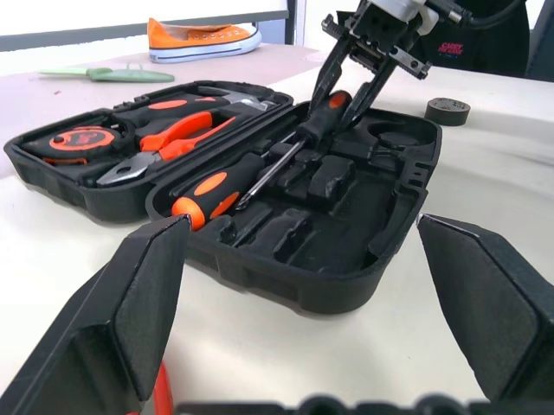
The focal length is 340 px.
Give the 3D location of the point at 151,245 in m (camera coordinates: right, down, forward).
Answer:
(-0.027, 0.008, 0.075)

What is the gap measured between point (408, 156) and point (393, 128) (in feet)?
0.217

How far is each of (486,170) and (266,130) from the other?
0.187 m

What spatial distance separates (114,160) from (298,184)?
0.421ft

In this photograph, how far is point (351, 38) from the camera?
26.5 centimetres

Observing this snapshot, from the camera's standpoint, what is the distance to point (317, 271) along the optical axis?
0.557 ft

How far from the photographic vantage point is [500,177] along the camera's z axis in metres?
0.273

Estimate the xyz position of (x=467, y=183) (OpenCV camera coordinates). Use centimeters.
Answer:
(14.9, -1.9, 26.3)

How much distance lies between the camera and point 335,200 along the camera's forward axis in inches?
8.56

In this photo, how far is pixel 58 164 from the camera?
0.234m

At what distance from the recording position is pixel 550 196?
0.250m

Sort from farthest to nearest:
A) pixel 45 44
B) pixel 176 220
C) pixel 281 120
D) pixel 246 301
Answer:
pixel 45 44
pixel 281 120
pixel 246 301
pixel 176 220

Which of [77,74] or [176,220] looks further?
[77,74]

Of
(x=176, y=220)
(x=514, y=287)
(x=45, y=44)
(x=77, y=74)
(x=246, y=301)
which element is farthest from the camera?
(x=45, y=44)

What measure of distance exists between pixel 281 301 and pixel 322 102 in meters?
0.189

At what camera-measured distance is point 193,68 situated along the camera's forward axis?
57.7 cm

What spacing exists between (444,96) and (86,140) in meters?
0.443

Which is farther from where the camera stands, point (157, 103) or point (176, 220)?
point (157, 103)

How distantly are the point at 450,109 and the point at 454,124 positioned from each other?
17 mm

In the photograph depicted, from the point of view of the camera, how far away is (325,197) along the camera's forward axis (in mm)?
212

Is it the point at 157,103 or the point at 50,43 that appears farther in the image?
the point at 50,43

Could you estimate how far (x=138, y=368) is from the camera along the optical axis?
0.218ft

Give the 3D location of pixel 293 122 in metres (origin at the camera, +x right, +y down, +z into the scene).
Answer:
(0.016, -0.078, 0.310)
